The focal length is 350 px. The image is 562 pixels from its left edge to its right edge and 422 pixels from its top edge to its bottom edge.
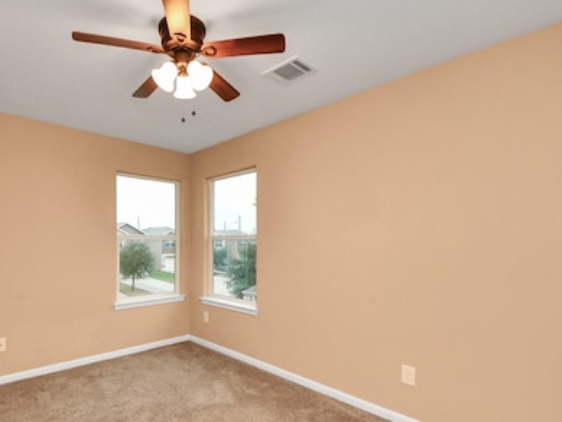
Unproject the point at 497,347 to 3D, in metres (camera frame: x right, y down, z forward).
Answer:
(1.25, 0.84, 2.31)

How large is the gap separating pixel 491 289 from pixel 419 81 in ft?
4.74

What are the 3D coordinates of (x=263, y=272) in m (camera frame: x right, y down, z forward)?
(-0.22, 0.64, 3.54)

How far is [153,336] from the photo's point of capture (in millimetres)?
3796

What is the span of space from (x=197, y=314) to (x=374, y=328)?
227 cm

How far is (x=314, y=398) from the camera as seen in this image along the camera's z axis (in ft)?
9.39

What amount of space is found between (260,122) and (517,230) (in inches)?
85.6

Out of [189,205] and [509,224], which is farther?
[189,205]

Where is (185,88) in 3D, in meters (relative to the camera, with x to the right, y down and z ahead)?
(-0.50, -0.61, 1.77)

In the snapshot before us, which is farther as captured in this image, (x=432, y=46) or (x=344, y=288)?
(x=344, y=288)

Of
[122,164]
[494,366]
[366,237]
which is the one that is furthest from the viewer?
[122,164]

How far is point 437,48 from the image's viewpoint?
245 cm

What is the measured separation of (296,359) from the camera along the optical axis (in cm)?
318

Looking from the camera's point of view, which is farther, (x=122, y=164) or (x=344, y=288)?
(x=122, y=164)

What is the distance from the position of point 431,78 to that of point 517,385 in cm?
197

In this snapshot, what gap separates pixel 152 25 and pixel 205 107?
3.81 feet

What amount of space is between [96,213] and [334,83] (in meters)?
2.57

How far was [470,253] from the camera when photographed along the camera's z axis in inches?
96.3

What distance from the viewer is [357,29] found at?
7.13 feet

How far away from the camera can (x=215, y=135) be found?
3.78 m

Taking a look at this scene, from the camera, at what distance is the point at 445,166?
258 cm

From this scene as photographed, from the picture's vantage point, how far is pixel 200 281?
417cm

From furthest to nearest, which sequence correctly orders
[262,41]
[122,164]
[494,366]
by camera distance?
[122,164], [494,366], [262,41]
